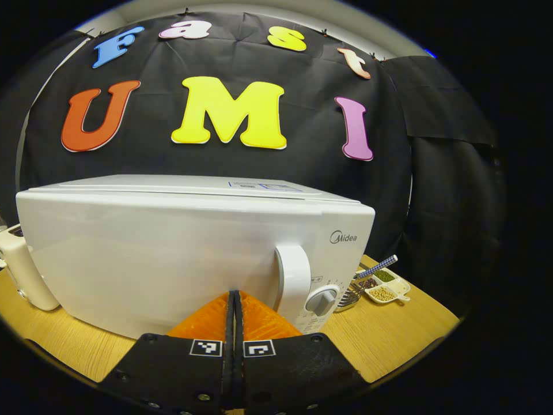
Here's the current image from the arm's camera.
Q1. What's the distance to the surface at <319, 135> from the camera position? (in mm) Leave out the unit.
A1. 547

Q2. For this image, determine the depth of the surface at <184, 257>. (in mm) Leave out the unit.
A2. 112

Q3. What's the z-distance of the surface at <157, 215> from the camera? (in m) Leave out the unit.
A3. 0.099

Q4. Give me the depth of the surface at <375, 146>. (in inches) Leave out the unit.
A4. 24.8

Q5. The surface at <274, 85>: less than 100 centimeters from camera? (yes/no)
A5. yes

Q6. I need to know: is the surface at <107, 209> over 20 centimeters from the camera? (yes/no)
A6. no

